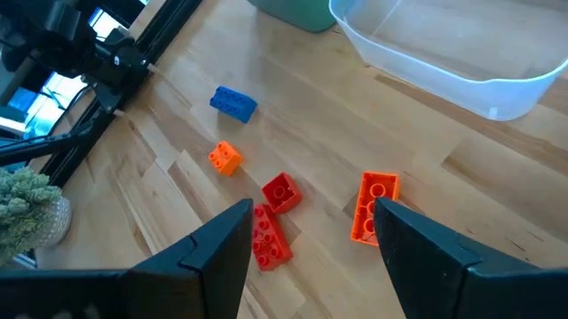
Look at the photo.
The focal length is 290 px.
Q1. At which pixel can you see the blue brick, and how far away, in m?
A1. 232,103, 0.390 meters

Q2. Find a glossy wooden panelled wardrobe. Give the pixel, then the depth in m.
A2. Not in frame.

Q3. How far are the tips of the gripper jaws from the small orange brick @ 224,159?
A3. 0.272 meters.

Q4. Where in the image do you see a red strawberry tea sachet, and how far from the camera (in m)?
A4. Not in frame.

